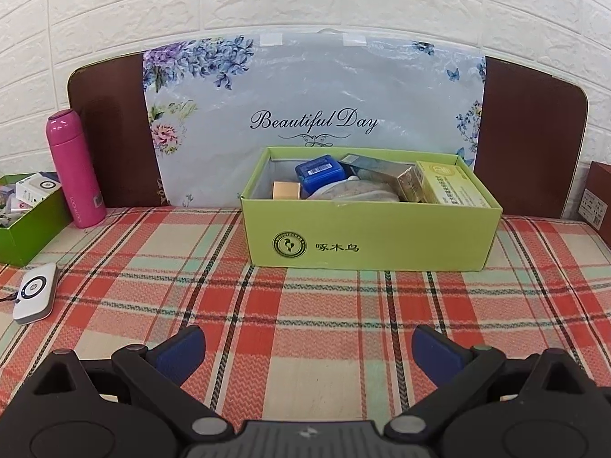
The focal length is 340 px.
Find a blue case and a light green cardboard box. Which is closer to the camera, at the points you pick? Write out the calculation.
Blue case: pixel (319, 173), depth ≈ 40.7 cm
Light green cardboard box: pixel (371, 233), depth ≈ 33.9 cm
Comparison: 33.9 < 40.7
Closer: light green cardboard box
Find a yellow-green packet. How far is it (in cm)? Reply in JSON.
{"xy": [446, 185], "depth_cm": 36.5}
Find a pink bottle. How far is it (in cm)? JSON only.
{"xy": [73, 169], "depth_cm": 41.9}
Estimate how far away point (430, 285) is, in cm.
34.9
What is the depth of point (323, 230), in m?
0.341
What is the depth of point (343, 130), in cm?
43.4
